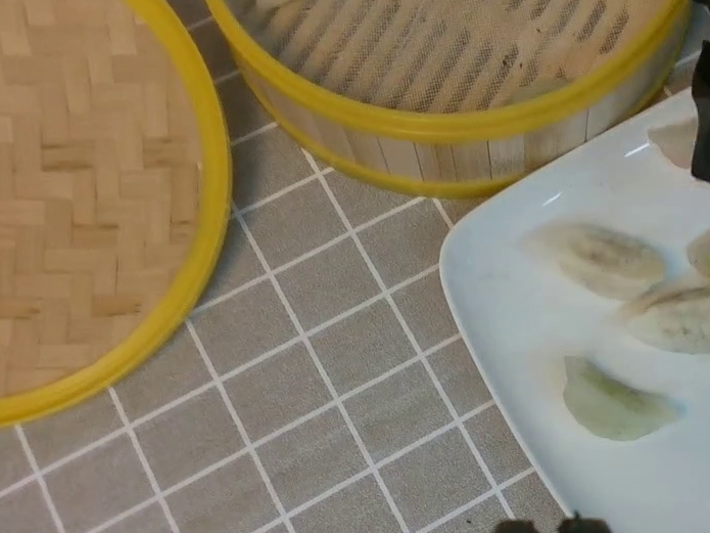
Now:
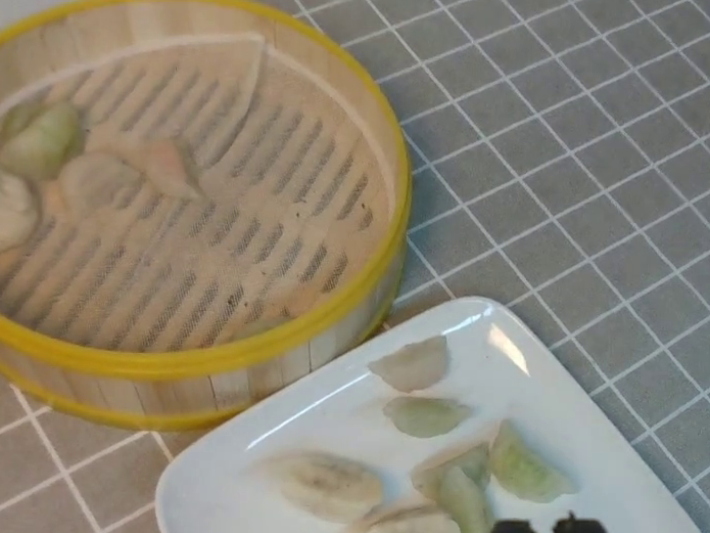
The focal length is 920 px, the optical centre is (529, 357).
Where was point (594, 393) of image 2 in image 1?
out of view
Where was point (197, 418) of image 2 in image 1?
[473, 186]
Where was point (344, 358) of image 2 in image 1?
[622, 126]
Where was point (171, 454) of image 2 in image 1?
[450, 221]
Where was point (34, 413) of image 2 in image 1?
[321, 172]
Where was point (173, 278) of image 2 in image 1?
[451, 33]
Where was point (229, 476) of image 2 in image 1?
[506, 244]
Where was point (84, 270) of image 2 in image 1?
[365, 23]
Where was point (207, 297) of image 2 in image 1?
[482, 56]
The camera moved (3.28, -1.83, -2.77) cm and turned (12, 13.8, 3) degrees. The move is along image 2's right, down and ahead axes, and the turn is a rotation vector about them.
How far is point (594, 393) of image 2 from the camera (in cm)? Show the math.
In image 1: out of view, so can't triangulate
Estimated depth ≈ 57.2 cm
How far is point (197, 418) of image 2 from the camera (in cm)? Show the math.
In image 1: (473, 186)
Lens distortion: small
Without the rotation = (473, 186) rotated by (-12, -13.8, -3) degrees = (241, 387)
Parallax in x = 241 - 197 = 44 px
Pixels from centre = 241 - 529 = -288 px
Depth = (focal length · move right - pixels from centre · move ahead) / parallax = (920 · 3.28 - (-288) · (-2.77)) / 44 = (3017.6 - 797.76) / 44 = 2219.84 / 44 = 50.5 cm
